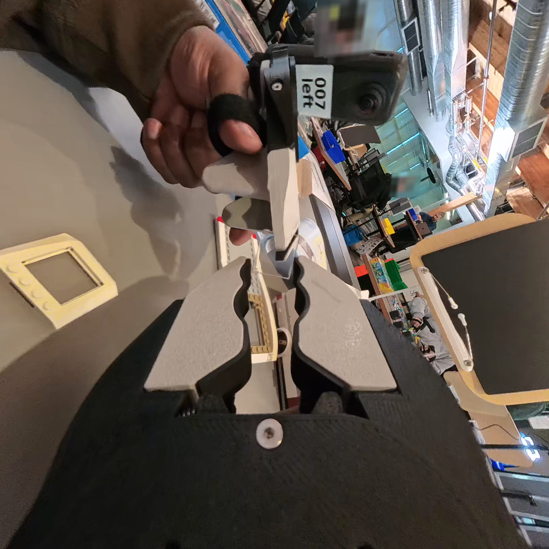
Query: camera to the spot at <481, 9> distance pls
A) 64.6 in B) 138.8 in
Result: B)
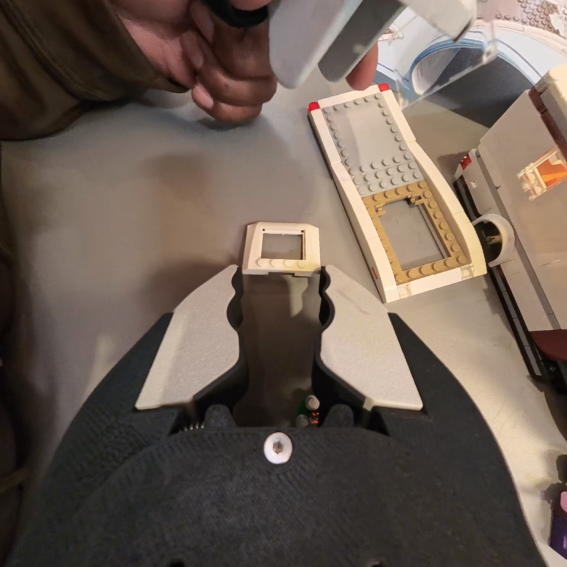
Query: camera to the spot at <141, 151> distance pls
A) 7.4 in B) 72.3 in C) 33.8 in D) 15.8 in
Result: A)
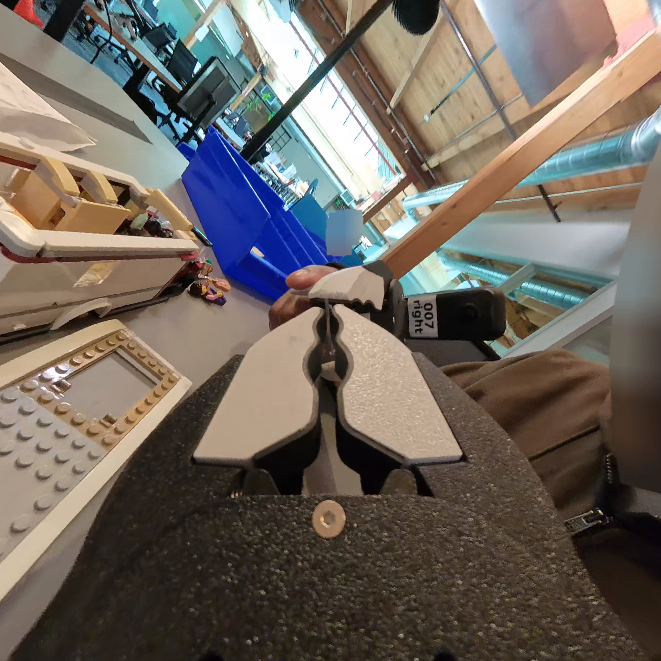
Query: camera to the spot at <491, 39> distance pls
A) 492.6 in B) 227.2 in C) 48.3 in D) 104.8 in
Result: D)
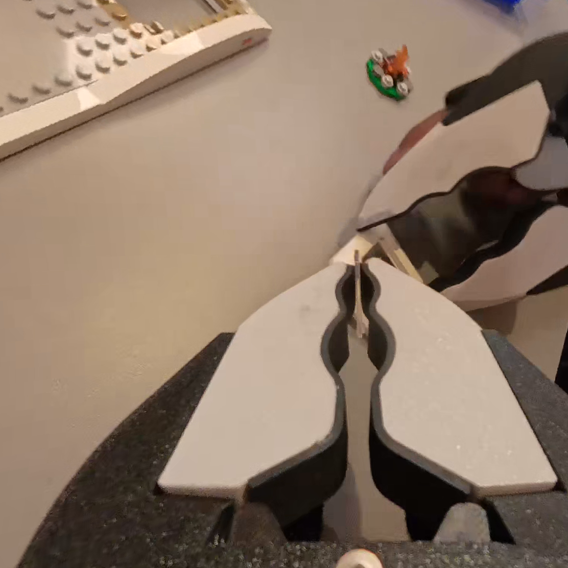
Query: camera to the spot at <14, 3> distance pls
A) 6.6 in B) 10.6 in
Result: A)
